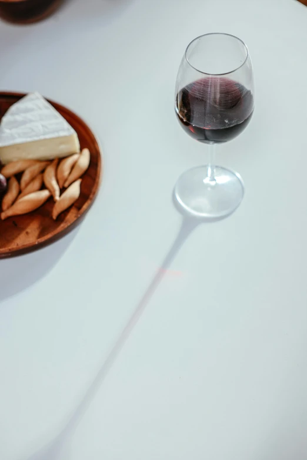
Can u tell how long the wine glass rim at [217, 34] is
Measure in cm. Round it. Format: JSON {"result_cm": 6}
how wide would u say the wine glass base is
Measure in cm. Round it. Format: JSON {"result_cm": 7}
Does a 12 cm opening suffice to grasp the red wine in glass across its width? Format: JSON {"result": true}
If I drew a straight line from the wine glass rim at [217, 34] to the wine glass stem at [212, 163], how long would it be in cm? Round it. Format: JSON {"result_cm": 13}
